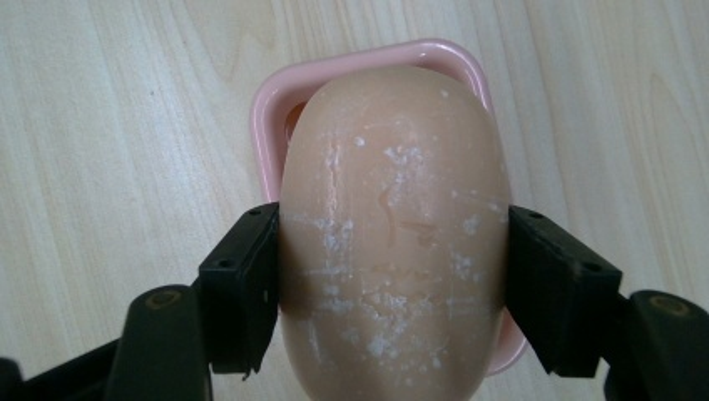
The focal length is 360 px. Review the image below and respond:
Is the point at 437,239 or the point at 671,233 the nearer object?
the point at 437,239

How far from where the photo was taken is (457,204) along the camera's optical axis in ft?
0.245

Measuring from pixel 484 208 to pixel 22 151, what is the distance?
7.36 inches

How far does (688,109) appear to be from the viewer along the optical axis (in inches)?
6.43

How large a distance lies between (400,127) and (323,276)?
34 millimetres

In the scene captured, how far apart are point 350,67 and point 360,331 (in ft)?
0.295

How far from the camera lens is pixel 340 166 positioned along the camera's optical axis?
0.074 metres

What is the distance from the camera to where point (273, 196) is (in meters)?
0.125

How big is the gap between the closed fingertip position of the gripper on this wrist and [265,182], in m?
0.043

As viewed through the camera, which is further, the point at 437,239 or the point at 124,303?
the point at 124,303

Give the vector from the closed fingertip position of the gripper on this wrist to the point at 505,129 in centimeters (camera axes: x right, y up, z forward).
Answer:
(5.9, 3.8, 4.9)

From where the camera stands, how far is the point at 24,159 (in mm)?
154

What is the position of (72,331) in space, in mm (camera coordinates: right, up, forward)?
(-121, -57, 156)

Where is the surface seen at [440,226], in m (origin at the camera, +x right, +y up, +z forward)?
(0.017, -0.005, 0.073)

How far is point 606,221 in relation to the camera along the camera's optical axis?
163mm

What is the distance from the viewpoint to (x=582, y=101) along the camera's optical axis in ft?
0.531

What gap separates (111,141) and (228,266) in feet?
0.410

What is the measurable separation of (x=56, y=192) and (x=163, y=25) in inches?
3.36

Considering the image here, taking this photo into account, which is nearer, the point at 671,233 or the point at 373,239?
the point at 373,239

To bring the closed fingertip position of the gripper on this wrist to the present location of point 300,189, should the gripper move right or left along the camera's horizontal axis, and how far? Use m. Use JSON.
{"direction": "left", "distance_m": 0.020}

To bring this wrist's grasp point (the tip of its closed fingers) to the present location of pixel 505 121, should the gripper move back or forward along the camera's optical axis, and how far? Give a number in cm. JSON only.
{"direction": "forward", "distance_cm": 4.9}

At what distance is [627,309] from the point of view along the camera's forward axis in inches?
2.51

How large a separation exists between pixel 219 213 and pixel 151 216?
30mm

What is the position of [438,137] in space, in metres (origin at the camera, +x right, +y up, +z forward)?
(0.017, 0.013, 0.074)

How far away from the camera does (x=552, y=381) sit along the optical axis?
164mm
